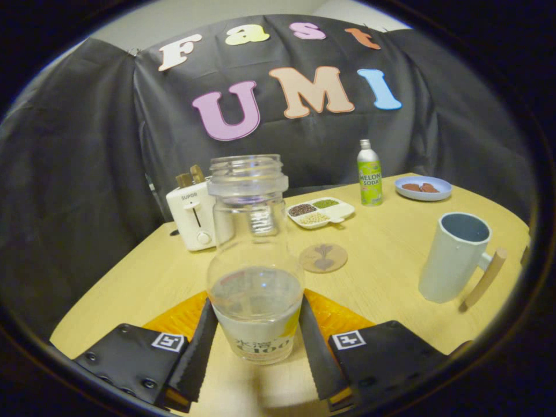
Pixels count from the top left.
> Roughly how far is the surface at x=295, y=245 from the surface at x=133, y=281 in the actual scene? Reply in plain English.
Between the surface at x=295, y=245 and the surface at x=133, y=281, the distance is 388mm.
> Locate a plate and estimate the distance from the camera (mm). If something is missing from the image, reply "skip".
x=423, y=187, 456mm
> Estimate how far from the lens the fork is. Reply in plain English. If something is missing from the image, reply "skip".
skip
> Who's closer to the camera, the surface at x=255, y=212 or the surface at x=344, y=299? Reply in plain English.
Between the surface at x=255, y=212 and the surface at x=344, y=299, the lens is nearest to the surface at x=255, y=212.
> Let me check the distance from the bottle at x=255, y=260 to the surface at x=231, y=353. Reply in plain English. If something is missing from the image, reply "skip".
Taking depth into account, the bottle at x=255, y=260 and the surface at x=231, y=353 are 174mm apart.
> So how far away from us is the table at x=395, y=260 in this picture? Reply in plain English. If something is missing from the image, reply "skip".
The distance from the camera to the table at x=395, y=260 is 252mm.
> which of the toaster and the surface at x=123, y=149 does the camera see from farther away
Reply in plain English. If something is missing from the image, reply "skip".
Of the two, the toaster and the surface at x=123, y=149, the farther is the surface at x=123, y=149.
